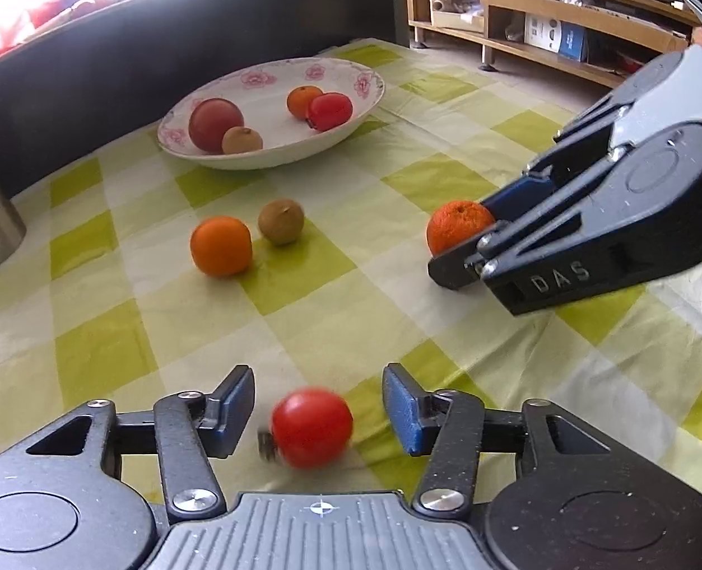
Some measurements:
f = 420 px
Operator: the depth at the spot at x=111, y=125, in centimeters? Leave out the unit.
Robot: 35.3
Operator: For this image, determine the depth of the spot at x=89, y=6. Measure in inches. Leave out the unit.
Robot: 13.7
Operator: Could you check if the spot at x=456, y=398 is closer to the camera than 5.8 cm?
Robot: nope
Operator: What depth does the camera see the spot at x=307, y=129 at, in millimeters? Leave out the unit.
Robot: 313
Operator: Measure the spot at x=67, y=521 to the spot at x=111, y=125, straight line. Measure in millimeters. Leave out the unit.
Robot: 416
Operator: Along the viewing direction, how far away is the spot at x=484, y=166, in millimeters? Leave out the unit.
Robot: 270
